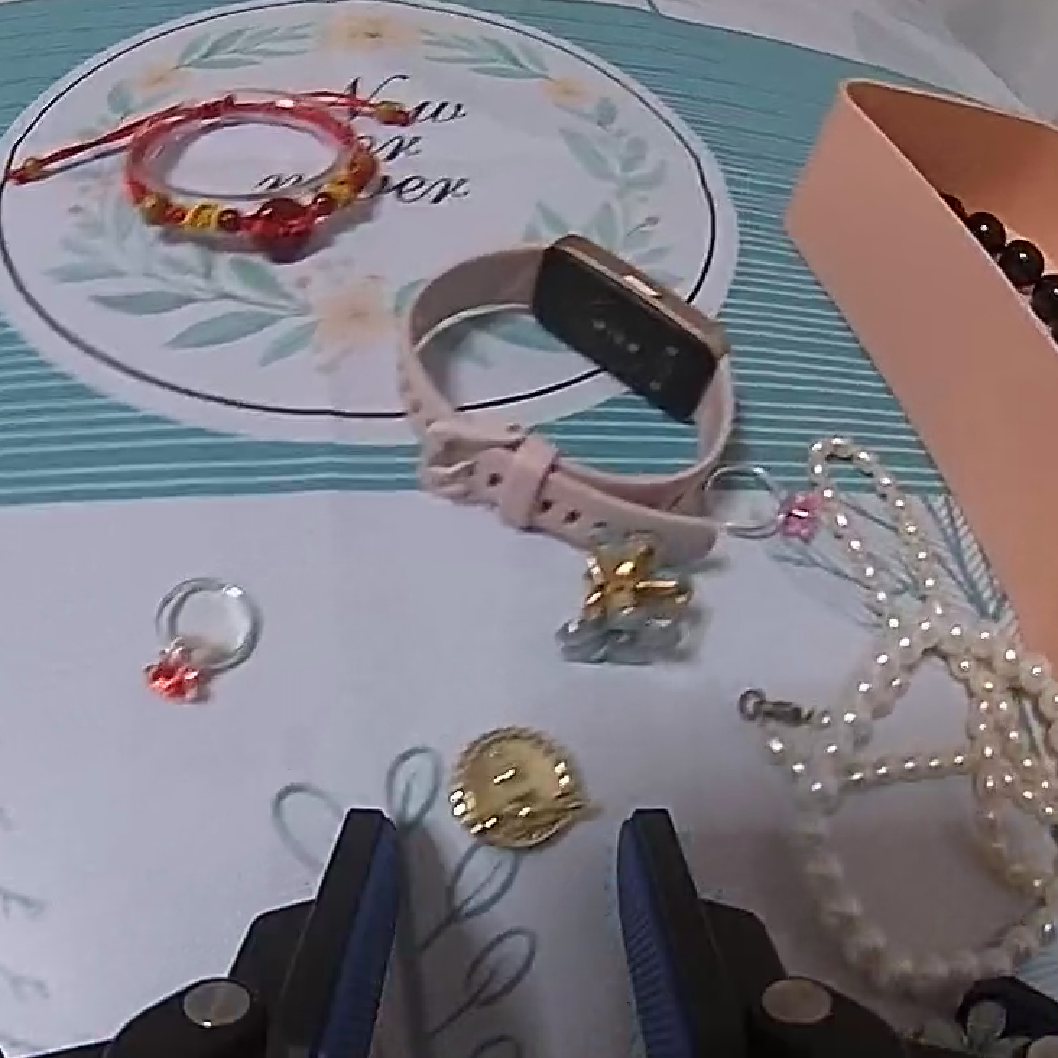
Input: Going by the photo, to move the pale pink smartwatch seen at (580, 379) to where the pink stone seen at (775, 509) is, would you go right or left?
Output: Right
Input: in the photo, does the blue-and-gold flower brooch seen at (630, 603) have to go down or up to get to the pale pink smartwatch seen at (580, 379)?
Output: Up
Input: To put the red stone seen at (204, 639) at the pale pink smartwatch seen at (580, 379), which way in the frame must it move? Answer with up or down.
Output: Up
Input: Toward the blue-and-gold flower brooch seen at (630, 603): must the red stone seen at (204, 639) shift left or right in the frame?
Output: Right
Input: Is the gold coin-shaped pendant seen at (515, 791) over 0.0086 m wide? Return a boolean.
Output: True
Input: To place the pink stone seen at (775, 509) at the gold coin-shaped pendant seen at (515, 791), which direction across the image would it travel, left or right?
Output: Left
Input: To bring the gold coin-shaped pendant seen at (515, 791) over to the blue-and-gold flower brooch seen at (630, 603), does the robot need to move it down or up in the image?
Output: Up
